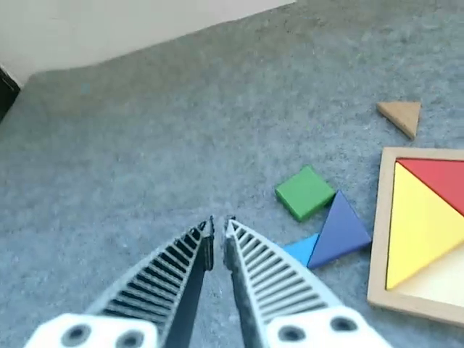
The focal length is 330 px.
If this picture were projected onto a translucent screen, which side would the green square be on for someone watching from behind it: left or right?
Answer:
left
If the photo were rotated 360 degrees, which side would the blue triangle end up on, right or left?
Answer:
right
Which side edge, right or left, would the green square leave the frame through if it took the longest horizontal path out?
Answer:
left
